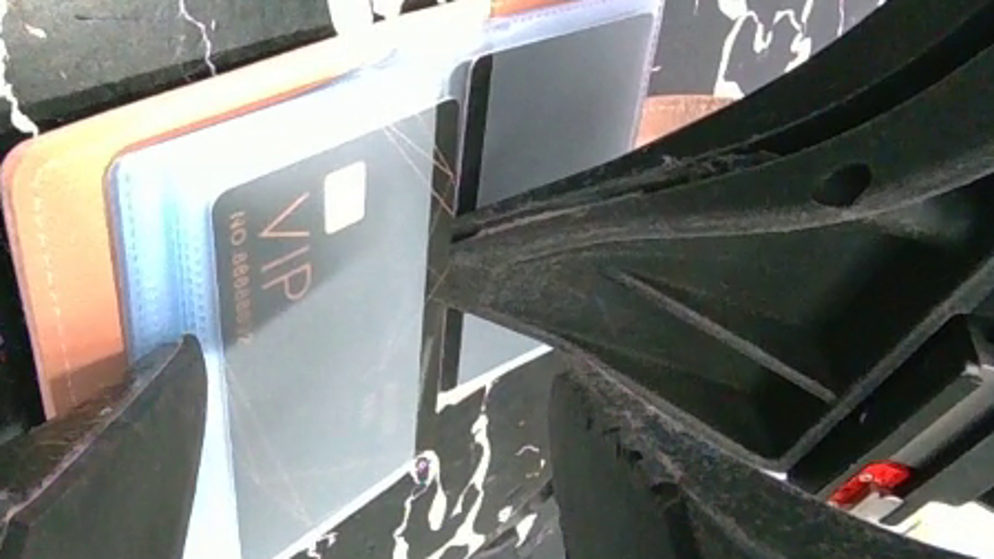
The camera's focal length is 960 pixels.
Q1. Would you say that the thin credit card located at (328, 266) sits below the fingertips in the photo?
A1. no

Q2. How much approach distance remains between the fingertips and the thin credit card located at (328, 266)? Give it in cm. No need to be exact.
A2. ~2 centimetres

